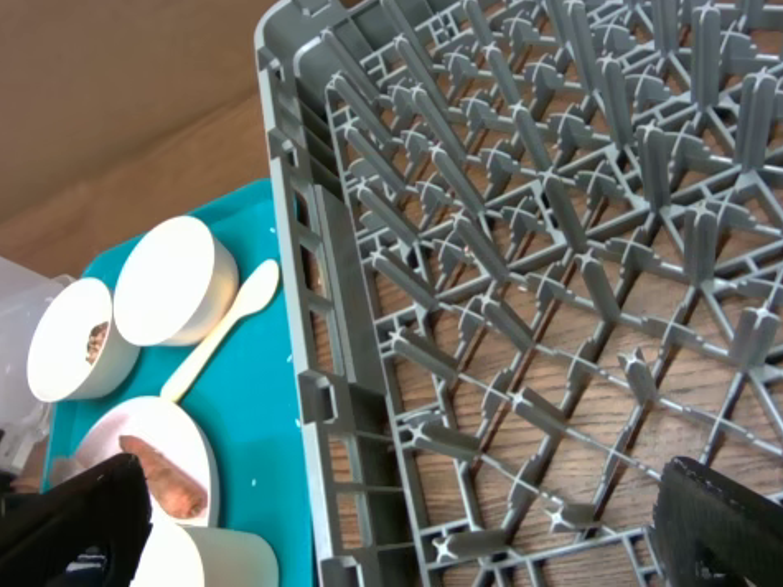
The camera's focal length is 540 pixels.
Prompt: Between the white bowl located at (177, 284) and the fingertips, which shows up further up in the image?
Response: In the image, the white bowl located at (177, 284) appears further up.

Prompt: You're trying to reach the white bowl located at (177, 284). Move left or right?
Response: Left!

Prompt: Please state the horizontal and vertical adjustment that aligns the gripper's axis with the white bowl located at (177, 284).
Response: The gripper should go 0.196m left and 0.118m down.

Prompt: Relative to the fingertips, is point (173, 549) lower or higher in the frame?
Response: In the frame, point (173, 549) appears lower than the fingertips.

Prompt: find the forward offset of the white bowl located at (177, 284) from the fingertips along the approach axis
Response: 0.348m or so.

